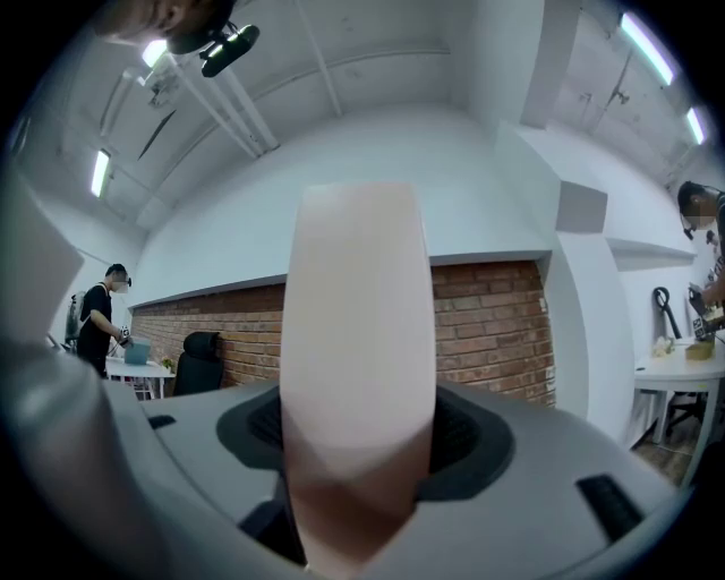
The camera sees the point at (514, 266) at a depth of 65.3 centimetres.
The camera sees the point at (487, 259) at a depth of 62.2 centimetres.
The camera sees the point at (375, 167) at a depth of 83.8 centimetres.
The camera sees the point at (263, 153) at a depth of 128.0 centimetres.
The camera sees the point at (438, 220) at a depth of 65.6 centimetres.
